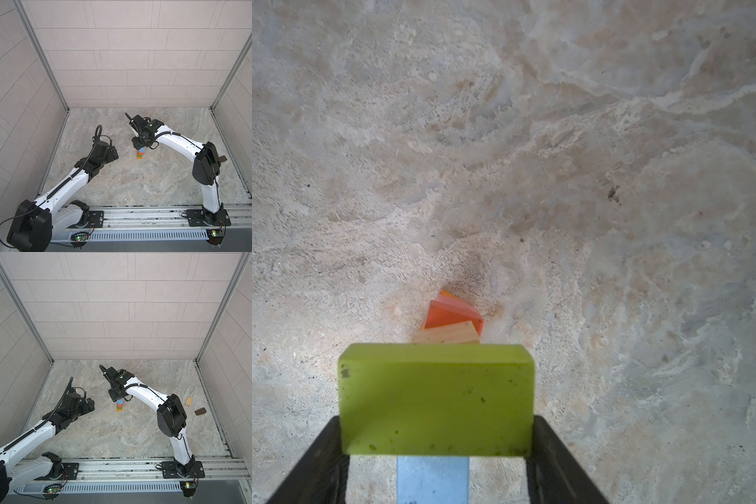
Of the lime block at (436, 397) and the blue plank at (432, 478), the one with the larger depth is the blue plank.
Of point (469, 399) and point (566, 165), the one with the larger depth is point (566, 165).
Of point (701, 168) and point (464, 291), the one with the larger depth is point (701, 168).
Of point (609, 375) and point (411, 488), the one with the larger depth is point (609, 375).
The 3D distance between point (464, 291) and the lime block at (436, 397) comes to 128 millimeters.
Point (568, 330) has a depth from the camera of 227 millimeters.
